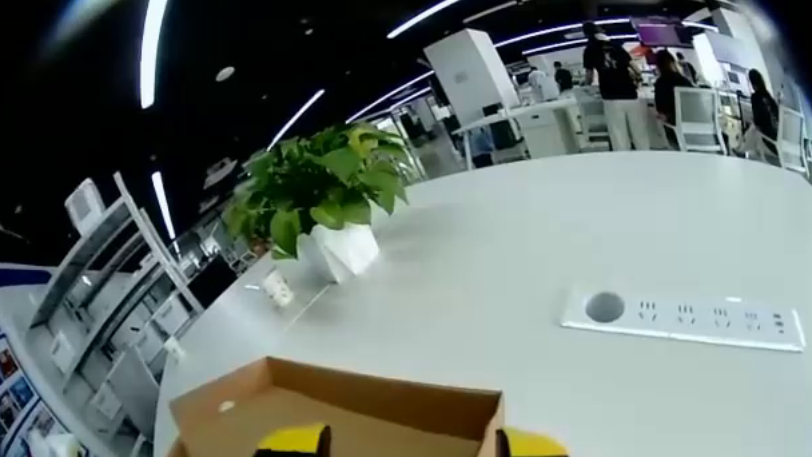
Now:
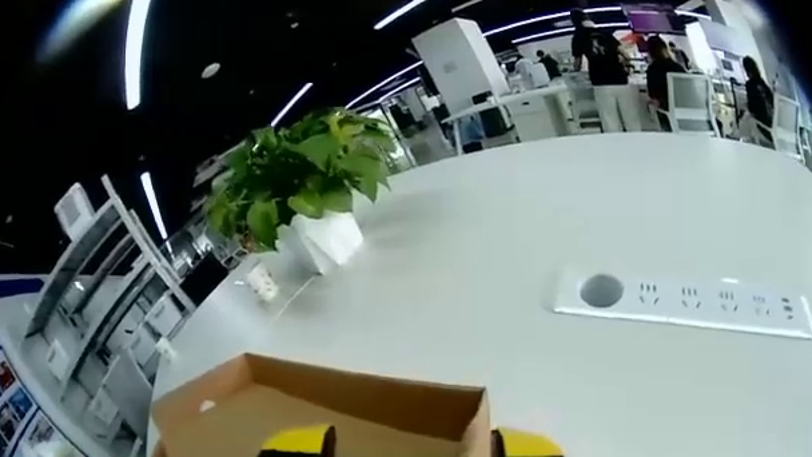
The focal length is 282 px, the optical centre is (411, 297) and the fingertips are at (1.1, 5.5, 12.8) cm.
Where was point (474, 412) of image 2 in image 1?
[492, 414]
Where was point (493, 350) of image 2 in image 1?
[504, 361]
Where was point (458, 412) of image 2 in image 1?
[475, 414]
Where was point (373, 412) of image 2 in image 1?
[394, 414]
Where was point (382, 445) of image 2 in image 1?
[402, 446]
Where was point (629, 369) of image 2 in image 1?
[629, 379]
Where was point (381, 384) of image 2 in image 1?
[404, 387]
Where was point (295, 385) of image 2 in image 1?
[317, 388]
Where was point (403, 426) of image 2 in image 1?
[426, 428]
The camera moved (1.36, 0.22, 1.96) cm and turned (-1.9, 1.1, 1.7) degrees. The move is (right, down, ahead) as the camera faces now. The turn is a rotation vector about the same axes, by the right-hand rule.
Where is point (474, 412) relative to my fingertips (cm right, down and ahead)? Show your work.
Match in image 1: (492, 414)
Lens distortion: too large to triangulate
Depth by eye ≈ 14.1 cm
Right of the camera ≈ 3.4 cm
Down from the camera ≈ 6.2 cm
Offset = (right, down, depth) − fingertips = (3.4, 6.2, 14.1) − (1.1, 5.5, 12.8) = (2.3, 0.7, 1.3) cm
Between the fingers? maybe
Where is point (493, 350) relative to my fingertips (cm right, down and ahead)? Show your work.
Match in image 1: (504, 361)
Lens distortion: small
Without the rotation = (504, 361) rotated by (1.9, -1.1, -1.7) degrees = (499, 348)
Disparity in x = 499 − 493 = 6 px, too small to triangulate
Depth by eye ≈ 21.9 cm
Right of the camera ≈ 6.6 cm
Down from the camera ≈ 4.3 cm
Offset = (right, down, depth) − fingertips = (6.6, 4.3, 21.9) − (1.1, 5.5, 12.8) = (5.5, -1.2, 9.1) cm
Between the fingers? no
